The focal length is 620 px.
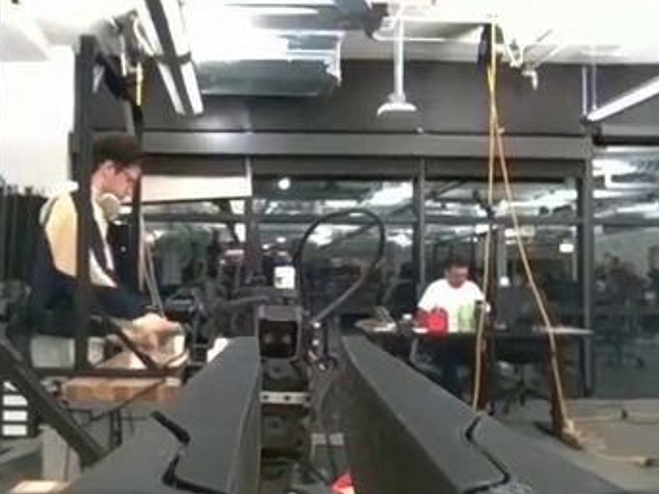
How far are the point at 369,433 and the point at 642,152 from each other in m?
5.448

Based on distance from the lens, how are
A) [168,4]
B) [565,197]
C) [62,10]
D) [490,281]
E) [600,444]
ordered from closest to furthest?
[168,4] < [62,10] < [600,444] < [490,281] < [565,197]

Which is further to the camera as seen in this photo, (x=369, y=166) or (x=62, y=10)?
(x=369, y=166)

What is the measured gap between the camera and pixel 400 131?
4.830 m

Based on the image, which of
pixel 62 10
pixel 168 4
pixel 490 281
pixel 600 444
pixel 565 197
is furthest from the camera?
pixel 565 197

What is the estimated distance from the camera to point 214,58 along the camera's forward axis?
411.8 cm

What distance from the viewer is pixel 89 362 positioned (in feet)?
6.387

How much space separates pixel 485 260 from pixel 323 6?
7.147 feet

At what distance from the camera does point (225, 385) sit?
0.082 meters

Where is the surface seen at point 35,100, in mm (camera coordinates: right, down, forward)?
(-1921, -959, 3904)

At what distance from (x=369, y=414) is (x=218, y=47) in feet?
13.816

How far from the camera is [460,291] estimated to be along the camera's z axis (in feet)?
13.972

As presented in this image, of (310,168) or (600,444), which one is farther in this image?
(310,168)

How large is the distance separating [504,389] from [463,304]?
0.744m

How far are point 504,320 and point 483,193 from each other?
1001mm

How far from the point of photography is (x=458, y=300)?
4.243m

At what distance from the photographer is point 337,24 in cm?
373.7

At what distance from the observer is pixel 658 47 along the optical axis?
184.69 inches

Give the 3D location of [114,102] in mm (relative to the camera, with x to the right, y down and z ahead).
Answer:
(-934, -627, 2636)

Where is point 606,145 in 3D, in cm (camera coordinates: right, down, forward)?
(203.7, -75.5, 493.9)

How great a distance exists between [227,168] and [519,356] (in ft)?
8.168

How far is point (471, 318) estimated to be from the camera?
422.9 centimetres
